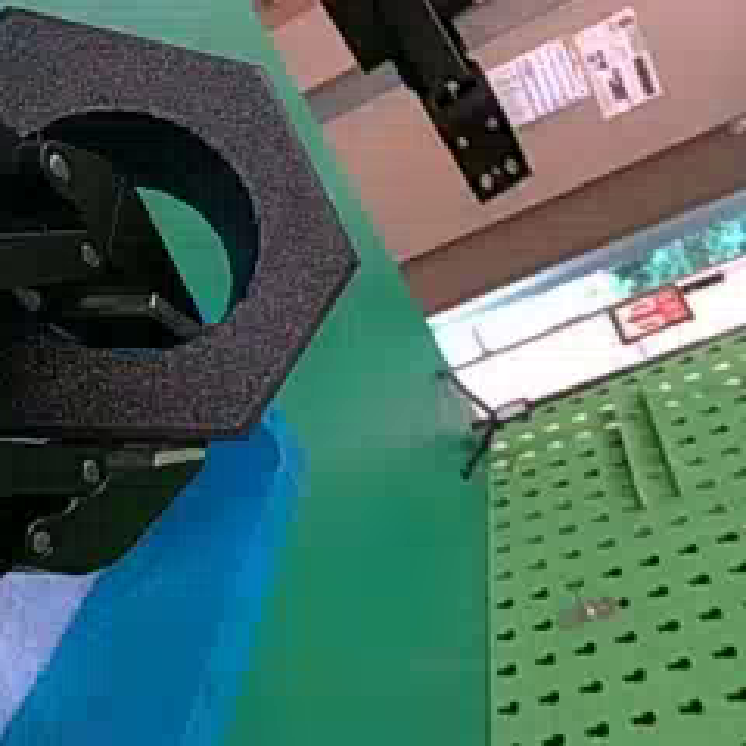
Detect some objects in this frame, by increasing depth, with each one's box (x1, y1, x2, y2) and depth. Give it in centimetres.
metal pegboard hook: [556, 591, 622, 628]; 83.1 cm
red and white sign: [609, 286, 693, 345]; 159.5 cm

